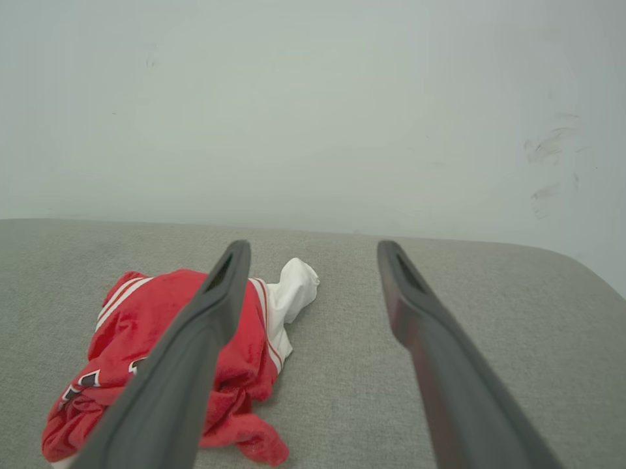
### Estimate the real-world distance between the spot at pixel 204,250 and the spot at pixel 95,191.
Around 0.463 meters.

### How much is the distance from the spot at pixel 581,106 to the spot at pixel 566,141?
Somewhere around 0.061 meters.

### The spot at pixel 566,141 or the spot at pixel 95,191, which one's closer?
The spot at pixel 566,141 is the nearer one.

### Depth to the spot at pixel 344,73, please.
Looks like 0.549 meters.

